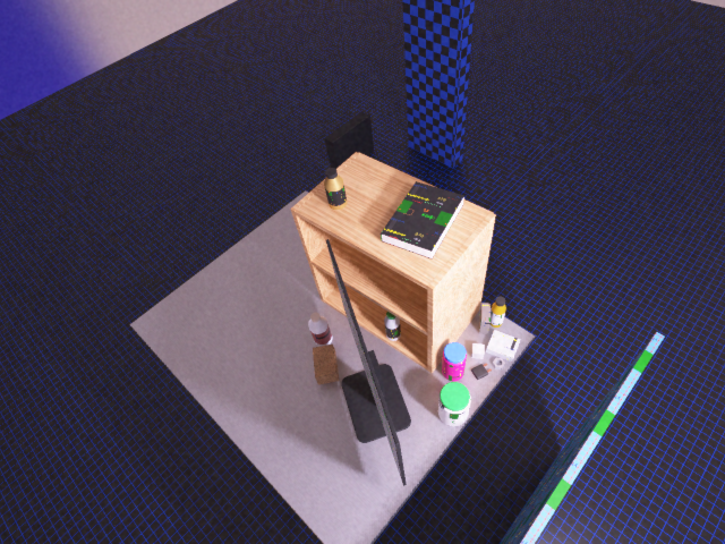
Prompt: How long would a straight line from the spot at <446, 351> to the monitor @ <361, 391> be? Reply in plain English.
Response: I get 1.0 ft.

Prompt: The bottle @ <320, 330> is how far from the camera? Reply in plain English.
Response: The camera is 4.9 ft from the bottle @ <320, 330>.

Prompt: From the camera, how far is the monitor @ <361, 391>? Reply in plain English.
Response: 4.8 ft from the camera.

Prompt: what depth is the book @ <423, 220> at
Reply in plain English.
Response: The book @ <423, 220> sits about 3.9 ft away.

Prompt: If I'm looking through this camera, how far away is the spot at <363, 442>? Reply in plain English.
Response: The camera is 4.5 ft from the spot at <363, 442>.

Prompt: is the spot at <472, 424> closer than 20 ft to the camera
Answer yes or no.
Response: Yes.

